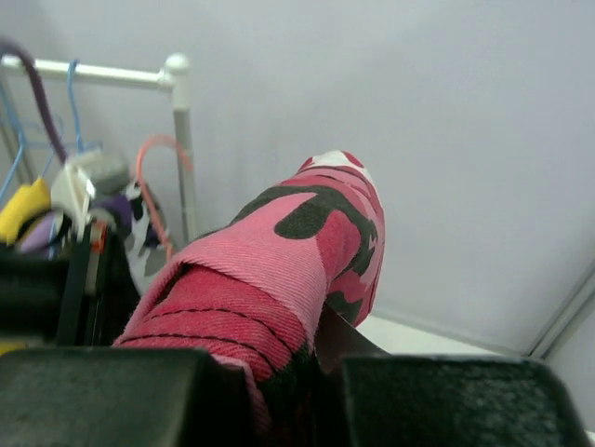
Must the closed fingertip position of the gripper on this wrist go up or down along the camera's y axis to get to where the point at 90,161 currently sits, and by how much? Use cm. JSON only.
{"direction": "up", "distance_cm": 6.7}

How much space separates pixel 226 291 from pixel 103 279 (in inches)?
8.02

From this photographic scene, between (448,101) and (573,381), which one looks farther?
(573,381)

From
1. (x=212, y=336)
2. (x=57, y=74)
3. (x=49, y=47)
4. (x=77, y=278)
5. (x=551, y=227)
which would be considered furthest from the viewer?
(x=49, y=47)

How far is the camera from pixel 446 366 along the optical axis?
0.109 ft

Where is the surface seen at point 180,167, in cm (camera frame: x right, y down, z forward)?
(-16.6, -8.4, 51.8)

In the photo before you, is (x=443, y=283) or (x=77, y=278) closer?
(x=77, y=278)

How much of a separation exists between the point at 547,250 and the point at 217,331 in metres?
0.715

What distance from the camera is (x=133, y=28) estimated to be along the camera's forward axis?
618 millimetres

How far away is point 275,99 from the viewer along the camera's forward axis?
617 mm

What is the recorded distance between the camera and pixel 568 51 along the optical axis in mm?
476

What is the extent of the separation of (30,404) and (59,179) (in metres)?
0.274

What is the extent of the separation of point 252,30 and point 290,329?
0.601 metres

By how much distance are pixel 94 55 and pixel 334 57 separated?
1.470 feet

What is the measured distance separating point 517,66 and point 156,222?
0.621m

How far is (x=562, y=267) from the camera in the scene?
0.632 meters

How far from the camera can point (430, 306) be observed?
75.4cm

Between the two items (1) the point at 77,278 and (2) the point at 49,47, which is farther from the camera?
(2) the point at 49,47

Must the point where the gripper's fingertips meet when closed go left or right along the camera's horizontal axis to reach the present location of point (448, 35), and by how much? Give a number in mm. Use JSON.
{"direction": "right", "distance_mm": 215}

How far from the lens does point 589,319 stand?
2.046 ft

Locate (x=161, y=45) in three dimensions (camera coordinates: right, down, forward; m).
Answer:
(-0.234, -0.311, 0.620)

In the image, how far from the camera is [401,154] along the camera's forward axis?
0.607 meters

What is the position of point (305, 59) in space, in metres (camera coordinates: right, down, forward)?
(0.013, -0.263, 0.571)

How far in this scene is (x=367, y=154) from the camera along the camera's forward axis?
0.622 metres

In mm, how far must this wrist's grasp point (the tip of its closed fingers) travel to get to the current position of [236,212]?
629

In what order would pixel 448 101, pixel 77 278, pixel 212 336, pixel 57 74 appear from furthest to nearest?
1. pixel 448 101
2. pixel 57 74
3. pixel 77 278
4. pixel 212 336

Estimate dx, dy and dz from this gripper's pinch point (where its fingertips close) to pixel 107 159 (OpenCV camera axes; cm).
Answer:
(-14.1, -7.1, 12.6)
